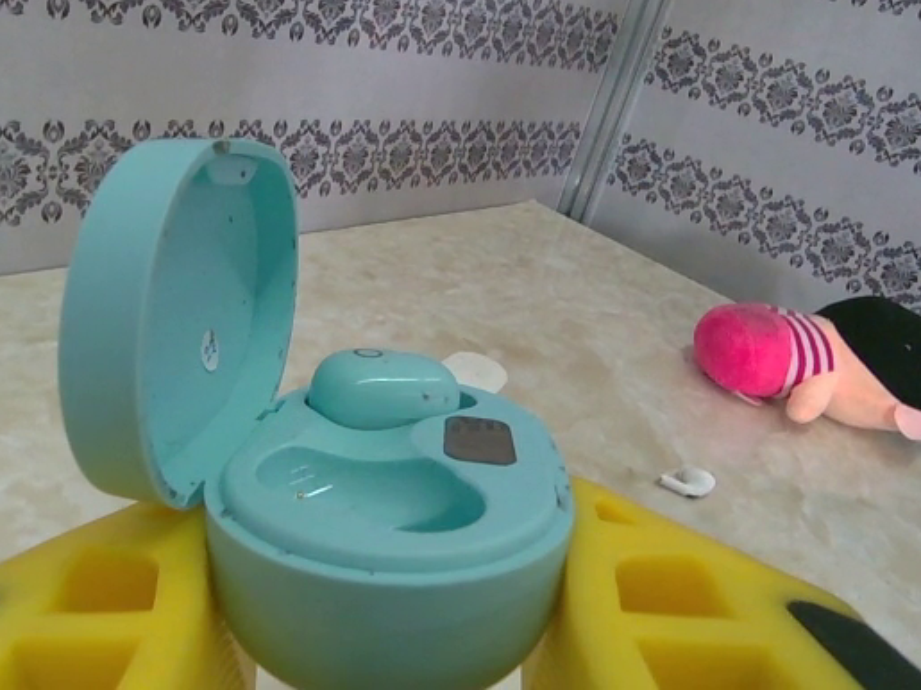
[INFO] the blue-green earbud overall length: 2.0cm
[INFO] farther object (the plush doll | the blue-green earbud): the plush doll
